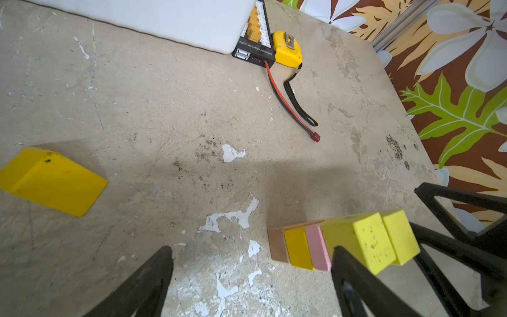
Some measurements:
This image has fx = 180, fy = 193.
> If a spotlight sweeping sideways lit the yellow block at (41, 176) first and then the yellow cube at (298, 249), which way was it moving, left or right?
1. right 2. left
1
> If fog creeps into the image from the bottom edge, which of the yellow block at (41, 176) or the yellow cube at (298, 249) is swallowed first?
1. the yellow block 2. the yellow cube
2
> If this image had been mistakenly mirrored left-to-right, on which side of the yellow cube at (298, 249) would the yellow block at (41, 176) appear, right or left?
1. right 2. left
1
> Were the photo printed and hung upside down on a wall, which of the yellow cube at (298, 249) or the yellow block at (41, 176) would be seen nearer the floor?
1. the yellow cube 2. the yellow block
2
